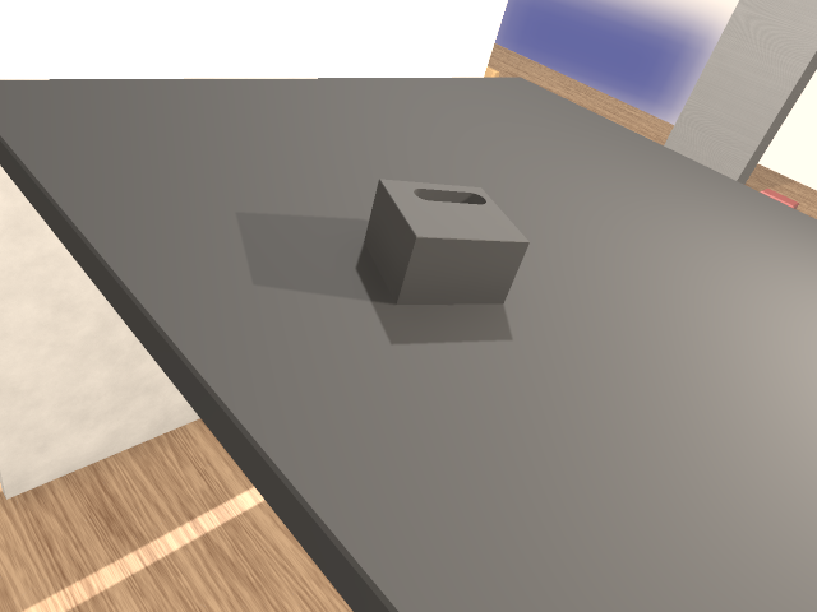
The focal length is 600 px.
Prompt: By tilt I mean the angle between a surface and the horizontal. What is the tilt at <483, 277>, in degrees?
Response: 90°.

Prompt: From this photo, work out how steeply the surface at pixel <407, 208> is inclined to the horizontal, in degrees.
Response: 1°.

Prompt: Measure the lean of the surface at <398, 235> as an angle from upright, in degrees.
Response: 0°.

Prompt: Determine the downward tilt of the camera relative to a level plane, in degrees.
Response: 34°.

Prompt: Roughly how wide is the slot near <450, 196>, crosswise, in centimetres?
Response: 2.0 centimeters.

